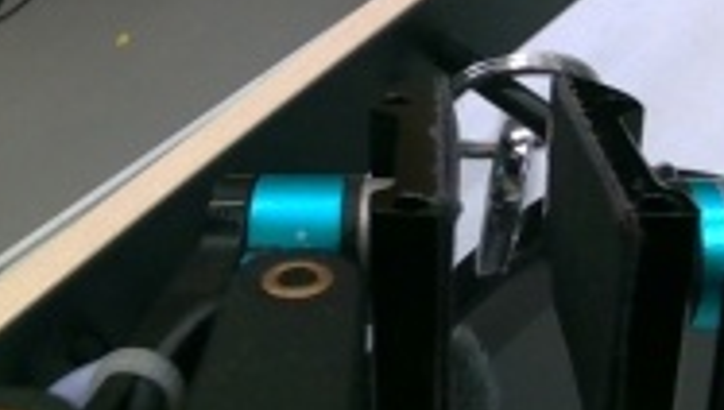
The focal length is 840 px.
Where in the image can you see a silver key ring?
[524,71]

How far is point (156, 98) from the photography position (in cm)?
126.2

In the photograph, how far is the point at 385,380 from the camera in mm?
82

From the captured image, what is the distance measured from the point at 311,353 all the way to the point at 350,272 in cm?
1.0

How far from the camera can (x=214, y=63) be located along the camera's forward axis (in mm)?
1280

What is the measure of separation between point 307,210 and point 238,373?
23 millimetres

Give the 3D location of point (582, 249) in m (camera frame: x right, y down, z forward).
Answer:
(0.024, 0.005, 0.089)

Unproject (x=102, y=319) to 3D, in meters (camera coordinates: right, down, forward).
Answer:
(-0.031, 0.013, 0.105)

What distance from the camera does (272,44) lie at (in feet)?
4.199

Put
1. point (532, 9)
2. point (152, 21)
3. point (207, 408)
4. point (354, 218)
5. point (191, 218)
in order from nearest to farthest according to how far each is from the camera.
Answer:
point (207, 408) → point (354, 218) → point (191, 218) → point (532, 9) → point (152, 21)

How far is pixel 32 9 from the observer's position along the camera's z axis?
1.393 m

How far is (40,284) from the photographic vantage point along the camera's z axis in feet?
0.349

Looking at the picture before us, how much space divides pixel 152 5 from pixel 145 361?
4.498 feet

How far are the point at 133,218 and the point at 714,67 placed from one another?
0.299 metres

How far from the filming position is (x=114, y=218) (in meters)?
0.110

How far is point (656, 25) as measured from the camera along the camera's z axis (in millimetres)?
359

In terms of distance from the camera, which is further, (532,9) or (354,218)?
(532,9)

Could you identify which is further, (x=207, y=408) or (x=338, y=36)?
(x=338, y=36)
